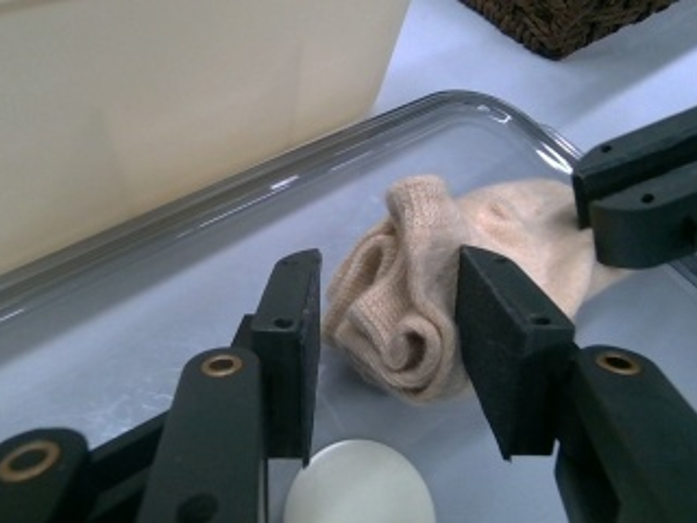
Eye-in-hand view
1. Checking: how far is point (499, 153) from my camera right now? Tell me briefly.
I'd say 189 millimeters.
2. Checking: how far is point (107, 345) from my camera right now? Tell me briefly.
I'd say 124 millimeters.
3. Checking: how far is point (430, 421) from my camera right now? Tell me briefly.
I'd say 127 millimeters.
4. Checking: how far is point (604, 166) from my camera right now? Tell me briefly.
I'd say 123 millimeters.
